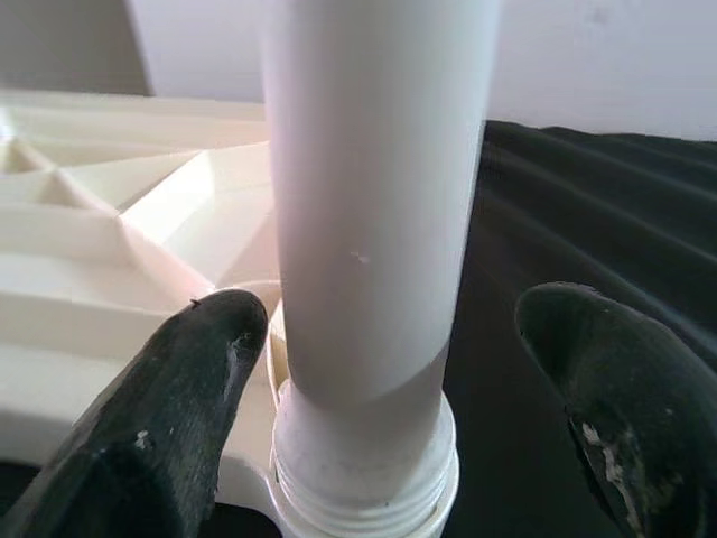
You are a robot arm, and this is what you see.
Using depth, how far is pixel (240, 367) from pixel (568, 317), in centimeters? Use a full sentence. Measured point to point, pixel (240, 367) and pixel (568, 317) are 6.1 centimeters apart.
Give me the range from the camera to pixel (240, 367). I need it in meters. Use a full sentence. The estimated depth of pixel (240, 367) from the camera is 0.082 meters.
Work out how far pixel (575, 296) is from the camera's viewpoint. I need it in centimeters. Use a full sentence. From the viewpoint of this photo, pixel (575, 296) is 8.6 centimeters away.
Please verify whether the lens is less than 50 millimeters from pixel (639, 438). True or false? false
